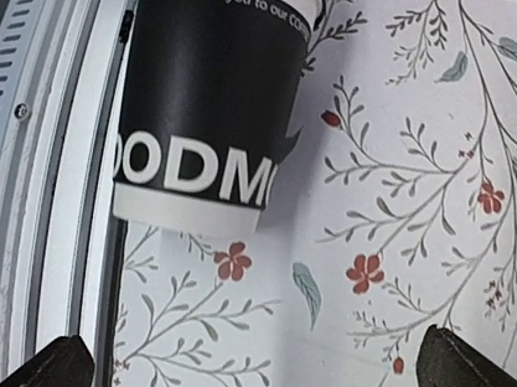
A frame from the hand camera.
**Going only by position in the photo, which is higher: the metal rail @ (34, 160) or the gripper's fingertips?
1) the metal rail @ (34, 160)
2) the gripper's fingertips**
1

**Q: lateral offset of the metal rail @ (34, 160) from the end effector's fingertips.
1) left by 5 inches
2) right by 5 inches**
1

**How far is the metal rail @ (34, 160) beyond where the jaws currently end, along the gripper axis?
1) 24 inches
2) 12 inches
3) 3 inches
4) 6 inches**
4

